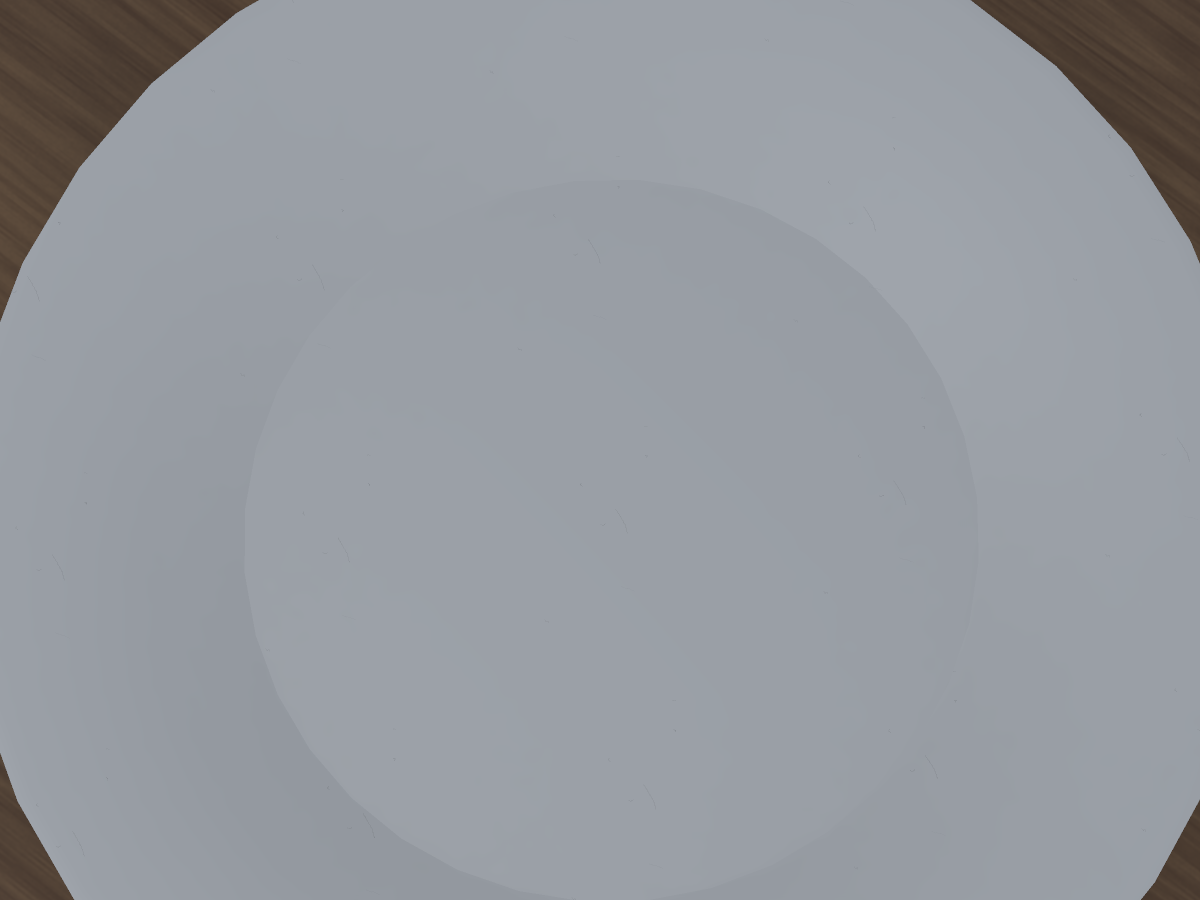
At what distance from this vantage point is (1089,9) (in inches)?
40.54

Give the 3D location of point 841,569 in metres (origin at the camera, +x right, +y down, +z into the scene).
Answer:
(0.044, 0.022, 1.005)

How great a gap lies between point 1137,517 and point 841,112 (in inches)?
3.65

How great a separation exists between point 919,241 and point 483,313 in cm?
8.1

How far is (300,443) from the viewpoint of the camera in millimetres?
1013

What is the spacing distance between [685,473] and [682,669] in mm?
36

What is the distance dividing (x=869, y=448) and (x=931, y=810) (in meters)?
0.068

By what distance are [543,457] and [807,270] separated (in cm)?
6.0

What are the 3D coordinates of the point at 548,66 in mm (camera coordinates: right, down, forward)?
(-9, -71, 1019)

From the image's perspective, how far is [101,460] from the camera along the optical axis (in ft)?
3.295

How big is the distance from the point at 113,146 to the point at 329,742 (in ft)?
0.379

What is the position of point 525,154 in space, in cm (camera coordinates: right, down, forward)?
(-1.4, -5.4, 102.1)

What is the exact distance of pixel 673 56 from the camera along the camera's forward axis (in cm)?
101.8

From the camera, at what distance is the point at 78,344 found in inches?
39.60

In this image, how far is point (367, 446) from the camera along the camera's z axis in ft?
3.322

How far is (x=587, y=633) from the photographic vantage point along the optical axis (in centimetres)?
100.4

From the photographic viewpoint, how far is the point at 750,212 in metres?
1.019

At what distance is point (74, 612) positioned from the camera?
3.272 ft
